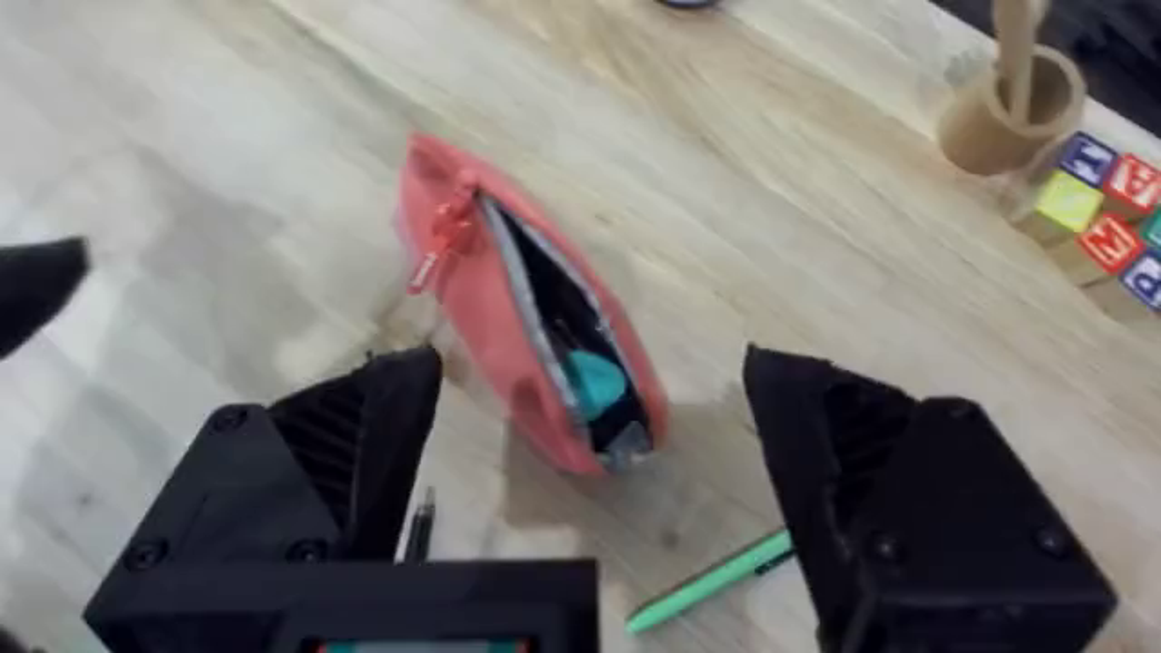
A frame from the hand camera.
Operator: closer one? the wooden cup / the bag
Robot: the bag
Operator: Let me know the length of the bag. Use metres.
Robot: roughly 0.219 meters
